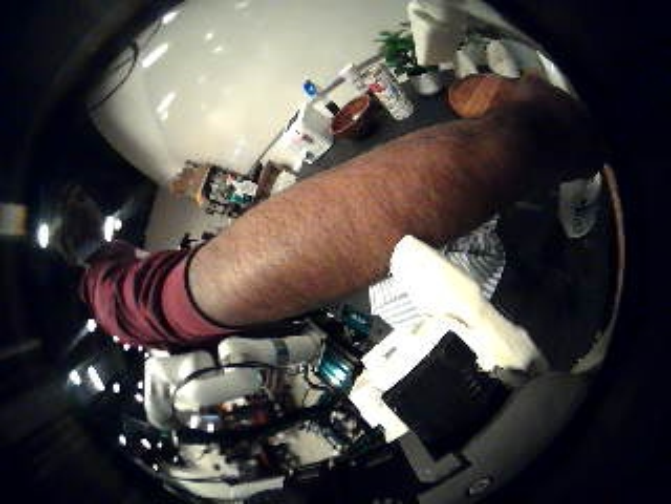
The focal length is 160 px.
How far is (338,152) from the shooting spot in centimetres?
58.5

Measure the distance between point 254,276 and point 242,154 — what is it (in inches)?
71.12

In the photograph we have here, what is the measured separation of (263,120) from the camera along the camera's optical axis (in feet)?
2.87

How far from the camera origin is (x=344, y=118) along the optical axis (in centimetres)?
50.4

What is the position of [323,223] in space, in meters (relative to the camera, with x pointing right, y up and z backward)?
(-0.005, 0.013, -0.082)

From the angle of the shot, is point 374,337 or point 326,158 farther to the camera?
point 326,158

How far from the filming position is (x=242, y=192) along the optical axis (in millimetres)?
1241

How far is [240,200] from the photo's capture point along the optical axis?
4.829 ft

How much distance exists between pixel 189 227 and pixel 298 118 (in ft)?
16.51

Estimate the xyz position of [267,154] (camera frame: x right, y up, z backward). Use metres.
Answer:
(-0.622, 0.880, -1.274)

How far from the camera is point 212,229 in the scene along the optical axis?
3.93 meters

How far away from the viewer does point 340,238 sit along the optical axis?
8.1cm

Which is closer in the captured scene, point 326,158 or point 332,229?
point 332,229

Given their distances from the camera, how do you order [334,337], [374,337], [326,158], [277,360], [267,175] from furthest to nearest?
[267,175] → [326,158] → [334,337] → [277,360] → [374,337]

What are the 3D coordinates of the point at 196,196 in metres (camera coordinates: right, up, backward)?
(-1.794, 0.678, -1.575)

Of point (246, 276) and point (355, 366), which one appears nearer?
point (246, 276)

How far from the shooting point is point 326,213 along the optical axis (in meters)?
0.08

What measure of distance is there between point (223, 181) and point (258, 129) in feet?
1.93

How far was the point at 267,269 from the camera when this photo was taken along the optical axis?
0.09 metres

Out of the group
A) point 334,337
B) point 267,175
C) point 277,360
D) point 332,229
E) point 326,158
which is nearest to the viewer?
point 332,229

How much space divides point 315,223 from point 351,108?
653 mm

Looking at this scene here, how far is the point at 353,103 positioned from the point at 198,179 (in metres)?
2.19

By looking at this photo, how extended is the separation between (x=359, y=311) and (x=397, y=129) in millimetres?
533
